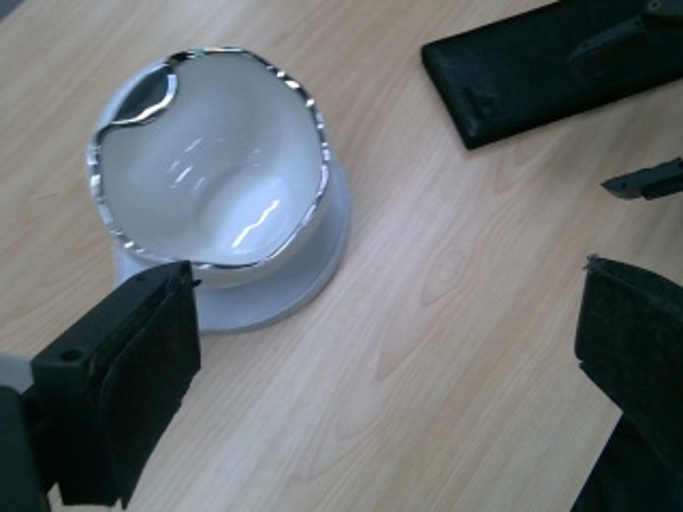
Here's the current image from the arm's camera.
Q1. What's the depth of the bowl located at x=208, y=171 in this frame? It may not be in the frame, in which case answer "absent".
A1. The distance between the lens and the bowl located at x=208, y=171 is 32.1 cm.

Q2. Figure out whether the spot at pixel x=233, y=299 or the spot at pixel x=94, y=54 is nearer the camera.
A2. Of the spot at pixel x=94, y=54 and the spot at pixel x=233, y=299, the camera is closer to the spot at pixel x=233, y=299.

